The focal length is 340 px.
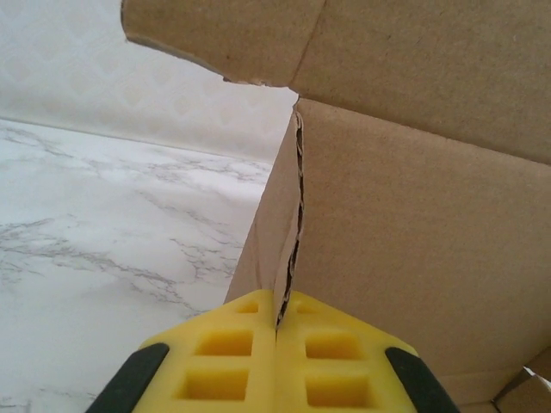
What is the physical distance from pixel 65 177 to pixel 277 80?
13.60 inches

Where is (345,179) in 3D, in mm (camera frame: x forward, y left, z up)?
(110, -23, 8)

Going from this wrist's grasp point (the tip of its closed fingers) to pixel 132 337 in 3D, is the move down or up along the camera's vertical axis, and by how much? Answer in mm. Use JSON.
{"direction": "down", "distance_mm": 65}

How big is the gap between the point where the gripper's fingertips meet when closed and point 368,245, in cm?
5.5

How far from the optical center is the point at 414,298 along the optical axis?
0.167 meters

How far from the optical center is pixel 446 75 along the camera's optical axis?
0.306ft

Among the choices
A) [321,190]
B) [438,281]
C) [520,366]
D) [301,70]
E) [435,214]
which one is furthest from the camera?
[520,366]

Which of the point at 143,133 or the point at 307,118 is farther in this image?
the point at 143,133

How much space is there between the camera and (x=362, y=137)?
0.333ft

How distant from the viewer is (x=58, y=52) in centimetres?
39.6

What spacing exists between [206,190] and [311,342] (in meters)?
0.356

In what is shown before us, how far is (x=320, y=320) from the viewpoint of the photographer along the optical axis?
7.4cm

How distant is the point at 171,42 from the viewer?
63mm

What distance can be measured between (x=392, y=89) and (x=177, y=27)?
5.9 centimetres

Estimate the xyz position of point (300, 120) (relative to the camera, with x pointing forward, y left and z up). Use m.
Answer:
(0.090, -0.007, 0.023)

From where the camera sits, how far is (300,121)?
90mm

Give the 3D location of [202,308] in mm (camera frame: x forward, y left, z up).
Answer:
(277, 59, -85)

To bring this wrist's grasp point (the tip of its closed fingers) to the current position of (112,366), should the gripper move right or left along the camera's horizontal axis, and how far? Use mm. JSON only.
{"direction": "left", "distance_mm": 107}

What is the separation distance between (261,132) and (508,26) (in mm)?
443

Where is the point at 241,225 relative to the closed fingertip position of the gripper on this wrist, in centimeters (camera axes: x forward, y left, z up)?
(28.4, 3.8, 0.6)

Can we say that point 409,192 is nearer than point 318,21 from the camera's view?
No

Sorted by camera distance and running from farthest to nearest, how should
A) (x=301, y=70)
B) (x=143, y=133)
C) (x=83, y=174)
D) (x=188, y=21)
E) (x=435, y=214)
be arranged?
1. (x=143, y=133)
2. (x=83, y=174)
3. (x=435, y=214)
4. (x=301, y=70)
5. (x=188, y=21)

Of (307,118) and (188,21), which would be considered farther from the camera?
(307,118)

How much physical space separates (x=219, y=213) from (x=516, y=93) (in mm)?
316

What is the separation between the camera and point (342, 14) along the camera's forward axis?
0.252 feet

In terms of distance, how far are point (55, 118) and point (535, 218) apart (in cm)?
51.0

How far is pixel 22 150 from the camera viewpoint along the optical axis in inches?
14.31
